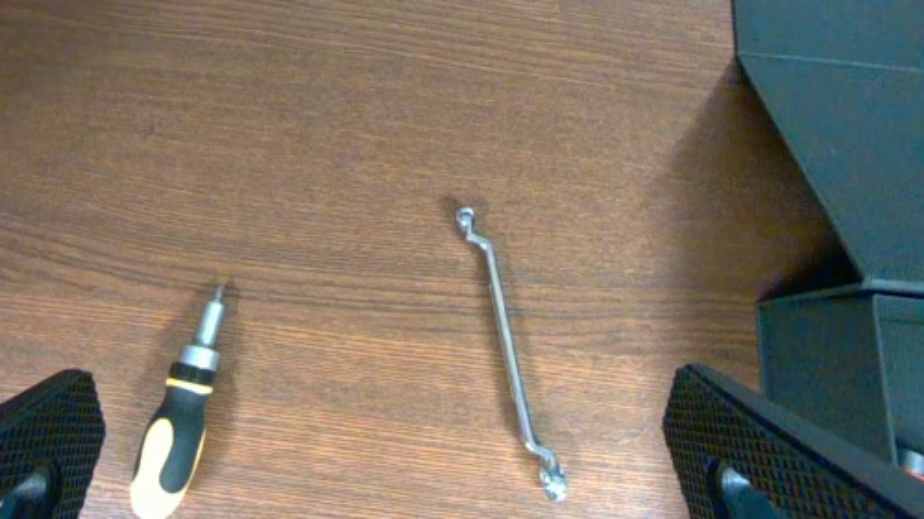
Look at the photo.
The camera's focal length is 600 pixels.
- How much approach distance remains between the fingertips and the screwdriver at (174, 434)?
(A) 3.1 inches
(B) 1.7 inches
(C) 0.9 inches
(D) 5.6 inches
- D
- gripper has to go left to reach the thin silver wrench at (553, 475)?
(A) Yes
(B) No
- B
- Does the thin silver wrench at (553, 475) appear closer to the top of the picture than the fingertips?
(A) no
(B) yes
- A
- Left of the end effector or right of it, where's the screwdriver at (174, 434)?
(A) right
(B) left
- B
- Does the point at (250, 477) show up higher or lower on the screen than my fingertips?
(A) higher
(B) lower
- B
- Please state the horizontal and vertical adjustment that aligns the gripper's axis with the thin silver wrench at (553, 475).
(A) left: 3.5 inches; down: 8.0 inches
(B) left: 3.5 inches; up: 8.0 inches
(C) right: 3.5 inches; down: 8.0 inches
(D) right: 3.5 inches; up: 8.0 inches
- C
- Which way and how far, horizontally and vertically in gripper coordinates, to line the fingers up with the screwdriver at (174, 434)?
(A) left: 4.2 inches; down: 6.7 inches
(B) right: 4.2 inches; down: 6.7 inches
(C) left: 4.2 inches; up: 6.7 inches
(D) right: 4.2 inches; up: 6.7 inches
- A
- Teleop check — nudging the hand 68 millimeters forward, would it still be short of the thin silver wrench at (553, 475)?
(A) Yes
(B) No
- A
